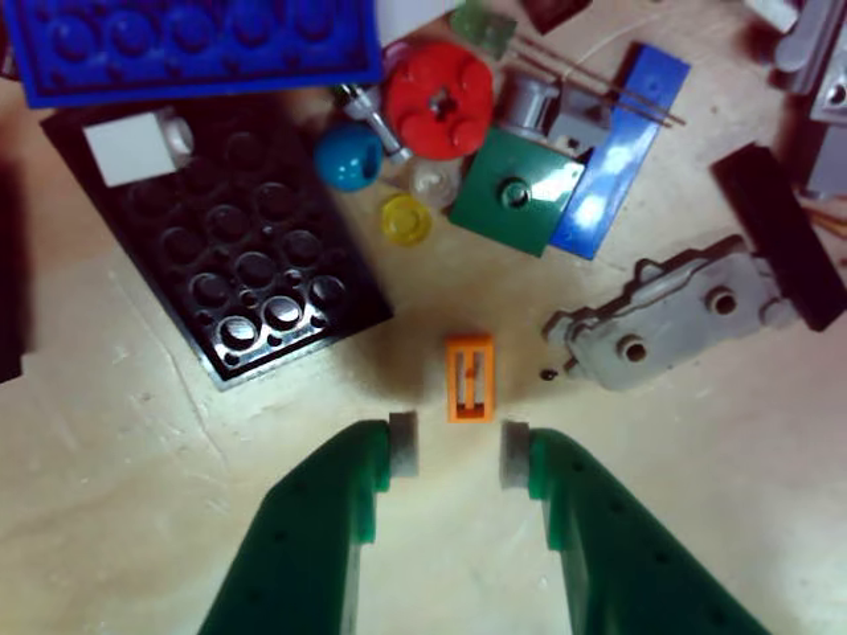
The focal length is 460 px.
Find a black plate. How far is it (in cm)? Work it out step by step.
Location: (225, 244)
Edges: (139, 271), (311, 155)
Span in the image = √((311 − 139)² + (271 − 155)²) = 207 px
Real span ≈ 4.9 cm
Distance = focal length × real span / span in the image = 460 × 4.9 / 207 = 10.9 cm
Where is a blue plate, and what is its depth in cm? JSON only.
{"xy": [185, 46], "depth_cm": 8.5}
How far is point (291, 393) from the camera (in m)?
0.120
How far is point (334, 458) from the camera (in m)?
0.092
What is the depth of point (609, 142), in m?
0.096
